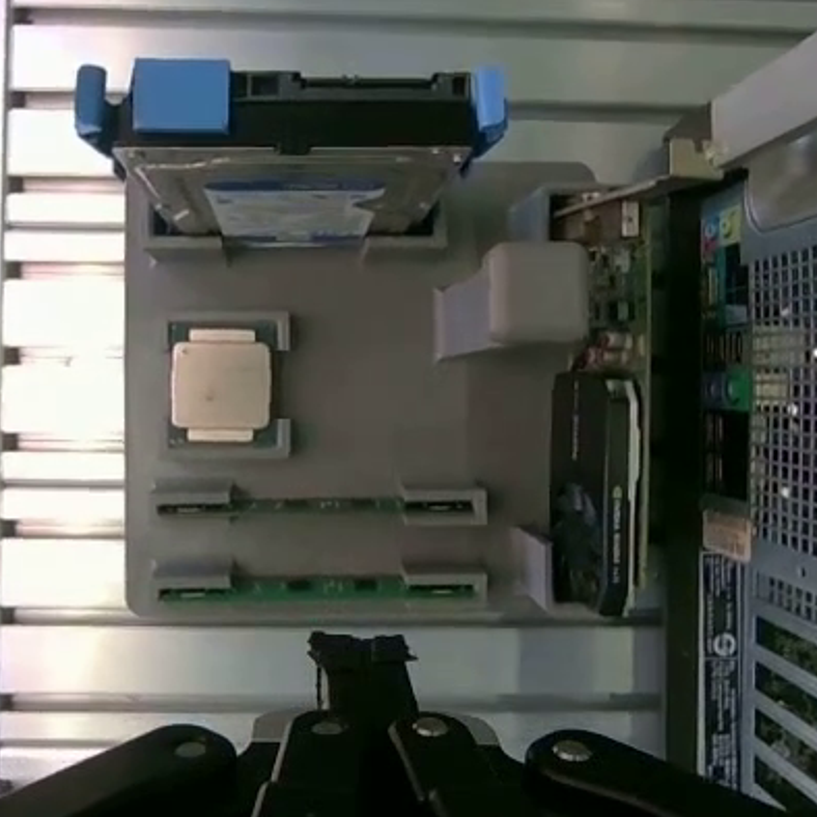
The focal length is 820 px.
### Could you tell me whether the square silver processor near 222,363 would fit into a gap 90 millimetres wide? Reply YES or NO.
YES

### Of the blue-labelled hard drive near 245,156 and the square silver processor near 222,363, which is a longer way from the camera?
square silver processor

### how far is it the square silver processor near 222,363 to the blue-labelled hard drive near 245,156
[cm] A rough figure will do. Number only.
14

